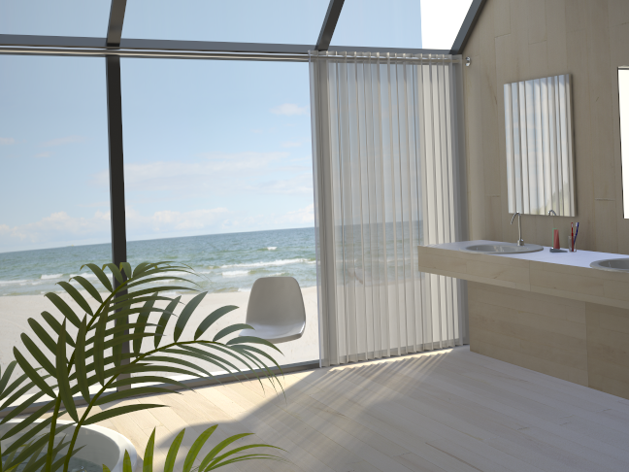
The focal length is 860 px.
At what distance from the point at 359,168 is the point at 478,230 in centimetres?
104

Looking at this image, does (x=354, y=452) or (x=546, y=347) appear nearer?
(x=354, y=452)

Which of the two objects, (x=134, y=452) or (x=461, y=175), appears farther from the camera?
(x=461, y=175)

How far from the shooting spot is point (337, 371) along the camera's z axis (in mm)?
5716

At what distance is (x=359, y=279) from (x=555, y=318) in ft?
4.33

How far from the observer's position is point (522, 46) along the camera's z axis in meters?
5.49

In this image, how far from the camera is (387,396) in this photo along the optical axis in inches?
199

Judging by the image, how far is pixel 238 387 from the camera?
543 cm

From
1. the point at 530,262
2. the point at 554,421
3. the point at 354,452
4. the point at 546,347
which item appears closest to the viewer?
the point at 354,452

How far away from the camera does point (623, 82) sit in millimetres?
4714

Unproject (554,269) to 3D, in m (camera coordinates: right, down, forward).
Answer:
(1.29, 0.18, 4.59)

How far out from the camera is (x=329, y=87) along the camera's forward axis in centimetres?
567

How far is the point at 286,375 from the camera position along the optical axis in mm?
5682

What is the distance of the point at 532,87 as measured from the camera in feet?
17.7

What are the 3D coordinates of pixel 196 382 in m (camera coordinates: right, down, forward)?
(-0.73, 0.90, 5.49)

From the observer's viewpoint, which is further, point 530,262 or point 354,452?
point 530,262

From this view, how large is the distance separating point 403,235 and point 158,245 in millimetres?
10285

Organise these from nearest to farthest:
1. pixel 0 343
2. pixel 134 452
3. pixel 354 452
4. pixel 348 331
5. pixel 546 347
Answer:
1. pixel 134 452
2. pixel 354 452
3. pixel 546 347
4. pixel 348 331
5. pixel 0 343

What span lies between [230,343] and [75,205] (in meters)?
14.0

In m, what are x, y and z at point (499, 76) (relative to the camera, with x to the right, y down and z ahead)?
(1.26, -1.09, 5.75)

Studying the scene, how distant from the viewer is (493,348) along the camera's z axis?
5844mm

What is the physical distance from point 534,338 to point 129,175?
36.5 ft

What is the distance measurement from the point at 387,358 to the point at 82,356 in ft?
14.9
